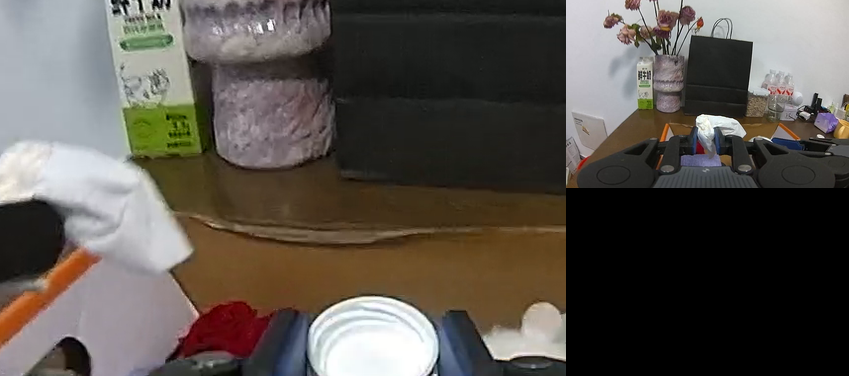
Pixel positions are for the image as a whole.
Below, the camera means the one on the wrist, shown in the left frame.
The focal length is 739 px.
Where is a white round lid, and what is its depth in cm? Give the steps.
Position in the image: (371, 347)
Endpoints: (308, 342), (434, 368)
Size in pixels = √((434 − 308)² + (368 − 342)²) = 129 px
True size ≈ 2.2 cm
Depth = focal length × true size ÷ size in pixels = 739 × 2.2 ÷ 129 = 12.6 cm
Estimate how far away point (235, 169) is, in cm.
62.0
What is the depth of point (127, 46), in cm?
63.2
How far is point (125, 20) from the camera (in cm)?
62.4
